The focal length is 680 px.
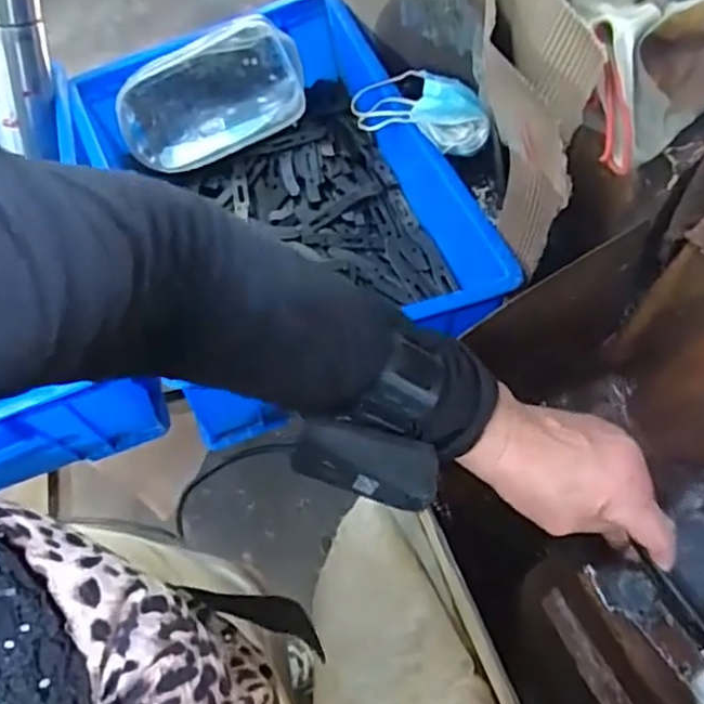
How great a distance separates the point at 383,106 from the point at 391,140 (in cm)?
10.3

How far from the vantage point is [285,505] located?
50.26 inches

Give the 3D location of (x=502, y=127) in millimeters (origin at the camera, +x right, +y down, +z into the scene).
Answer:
(111, -166, 503)

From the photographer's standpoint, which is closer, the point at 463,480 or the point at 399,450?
the point at 399,450

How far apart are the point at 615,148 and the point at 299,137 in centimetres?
39.9

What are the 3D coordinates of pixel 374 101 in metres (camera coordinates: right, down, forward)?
(0.022, -0.240, 0.652)

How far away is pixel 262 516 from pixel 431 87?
89.2 cm

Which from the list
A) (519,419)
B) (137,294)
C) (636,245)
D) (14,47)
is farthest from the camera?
(14,47)

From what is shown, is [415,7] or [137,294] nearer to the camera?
[137,294]

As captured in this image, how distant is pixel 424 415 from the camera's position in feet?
1.153

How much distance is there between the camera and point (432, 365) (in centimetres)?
35.7

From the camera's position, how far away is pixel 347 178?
74.3cm

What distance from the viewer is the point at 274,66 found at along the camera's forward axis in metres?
0.712

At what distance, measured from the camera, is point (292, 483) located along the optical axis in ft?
4.161

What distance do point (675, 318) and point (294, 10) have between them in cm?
49.7

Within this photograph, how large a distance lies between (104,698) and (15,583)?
4.1 cm

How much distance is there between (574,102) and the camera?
427 millimetres

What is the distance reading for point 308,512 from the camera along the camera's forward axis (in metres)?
1.278

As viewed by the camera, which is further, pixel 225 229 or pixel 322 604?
pixel 322 604

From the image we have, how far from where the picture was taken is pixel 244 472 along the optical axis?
49.75 inches

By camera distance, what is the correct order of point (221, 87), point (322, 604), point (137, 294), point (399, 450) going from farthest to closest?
point (221, 87)
point (322, 604)
point (399, 450)
point (137, 294)

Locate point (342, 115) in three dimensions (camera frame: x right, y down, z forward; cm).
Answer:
(-1.0, -26.4, 75.9)

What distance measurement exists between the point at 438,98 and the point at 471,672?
1.532 ft
